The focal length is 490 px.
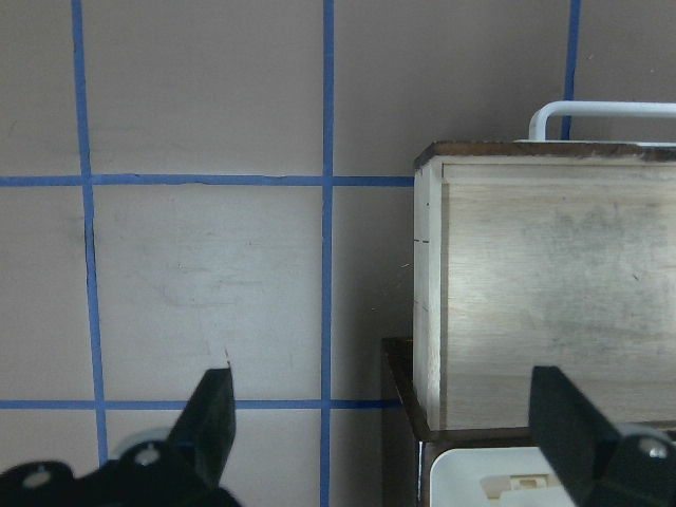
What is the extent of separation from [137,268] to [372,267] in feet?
0.782

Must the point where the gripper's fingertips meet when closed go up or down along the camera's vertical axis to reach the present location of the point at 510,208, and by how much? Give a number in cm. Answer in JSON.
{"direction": "up", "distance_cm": 7.3}

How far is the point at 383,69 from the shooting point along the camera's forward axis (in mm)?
482

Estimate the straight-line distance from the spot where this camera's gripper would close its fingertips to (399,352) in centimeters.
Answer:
32.1

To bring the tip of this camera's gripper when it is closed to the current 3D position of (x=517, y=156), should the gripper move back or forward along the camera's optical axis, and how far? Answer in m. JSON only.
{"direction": "forward", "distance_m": 0.167}

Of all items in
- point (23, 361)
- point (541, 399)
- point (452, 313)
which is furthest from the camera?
point (23, 361)

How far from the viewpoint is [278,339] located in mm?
516

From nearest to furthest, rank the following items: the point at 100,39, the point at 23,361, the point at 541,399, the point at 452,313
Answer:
the point at 541,399
the point at 452,313
the point at 100,39
the point at 23,361

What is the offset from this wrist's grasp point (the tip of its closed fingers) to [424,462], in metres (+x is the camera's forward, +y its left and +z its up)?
(0.149, -0.037, -0.092)

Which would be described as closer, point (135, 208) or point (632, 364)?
point (632, 364)

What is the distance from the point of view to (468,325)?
1.286ft

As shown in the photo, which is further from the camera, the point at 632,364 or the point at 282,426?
the point at 282,426

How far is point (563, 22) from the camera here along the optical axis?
482 mm

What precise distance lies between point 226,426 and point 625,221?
0.370 metres

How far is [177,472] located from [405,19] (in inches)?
18.68

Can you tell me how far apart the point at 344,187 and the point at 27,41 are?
33.3 centimetres

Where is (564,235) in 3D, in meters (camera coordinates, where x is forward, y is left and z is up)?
(0.392, -0.173, 0.013)

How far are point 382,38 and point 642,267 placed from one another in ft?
1.016

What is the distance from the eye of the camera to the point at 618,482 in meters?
0.087

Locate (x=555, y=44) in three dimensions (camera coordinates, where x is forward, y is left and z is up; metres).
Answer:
(0.484, -0.205, 0.204)

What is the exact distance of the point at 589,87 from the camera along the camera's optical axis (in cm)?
49.1

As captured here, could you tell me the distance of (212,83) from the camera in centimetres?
47.9

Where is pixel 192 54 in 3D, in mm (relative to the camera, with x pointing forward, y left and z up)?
(474, 148, 190)

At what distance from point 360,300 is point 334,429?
0.144 meters

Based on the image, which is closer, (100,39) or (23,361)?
(100,39)

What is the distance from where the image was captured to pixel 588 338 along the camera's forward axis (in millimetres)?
394

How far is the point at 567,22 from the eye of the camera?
482 millimetres
